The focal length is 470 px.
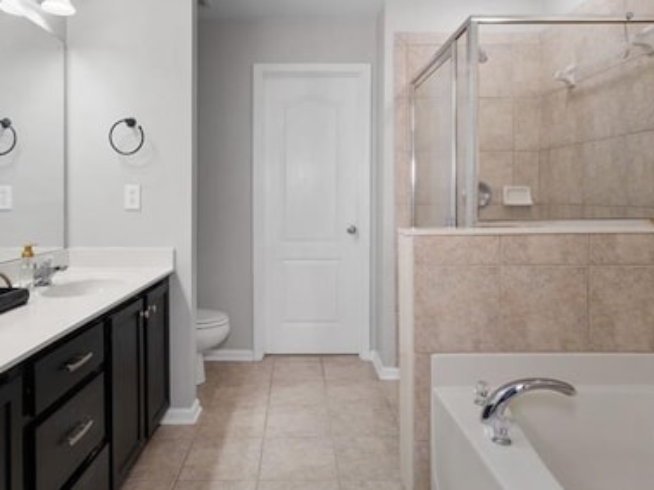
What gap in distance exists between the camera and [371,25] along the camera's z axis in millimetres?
3280

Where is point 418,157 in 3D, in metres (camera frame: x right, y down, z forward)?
(0.55, -0.54, 2.88)

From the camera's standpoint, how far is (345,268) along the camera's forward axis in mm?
3514

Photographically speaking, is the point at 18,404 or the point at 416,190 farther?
the point at 416,190

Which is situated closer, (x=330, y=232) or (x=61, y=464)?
(x=61, y=464)

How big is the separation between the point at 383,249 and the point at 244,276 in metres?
1.05

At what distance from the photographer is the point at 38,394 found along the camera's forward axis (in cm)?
121

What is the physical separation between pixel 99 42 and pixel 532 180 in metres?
2.41

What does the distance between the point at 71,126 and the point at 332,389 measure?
2122mm

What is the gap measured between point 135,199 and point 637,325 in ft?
7.35

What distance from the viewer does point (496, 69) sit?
257cm

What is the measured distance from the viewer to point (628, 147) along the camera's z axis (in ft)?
7.02

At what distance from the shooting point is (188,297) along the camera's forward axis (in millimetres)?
2423

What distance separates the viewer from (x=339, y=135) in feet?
11.1

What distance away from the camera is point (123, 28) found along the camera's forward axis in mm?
2251

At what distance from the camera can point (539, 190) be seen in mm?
2555

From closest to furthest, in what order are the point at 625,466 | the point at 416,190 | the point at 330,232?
1. the point at 625,466
2. the point at 416,190
3. the point at 330,232

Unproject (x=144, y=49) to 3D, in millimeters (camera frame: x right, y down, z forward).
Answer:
(-946, -1012, 2263)

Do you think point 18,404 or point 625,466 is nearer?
point 18,404

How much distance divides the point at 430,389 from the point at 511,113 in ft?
5.56

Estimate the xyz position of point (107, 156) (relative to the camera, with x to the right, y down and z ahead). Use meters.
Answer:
(-1.14, -0.46, 2.30)

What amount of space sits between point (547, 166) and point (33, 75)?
104 inches

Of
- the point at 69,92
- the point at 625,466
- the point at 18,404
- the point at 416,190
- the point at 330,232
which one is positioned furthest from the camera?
the point at 330,232
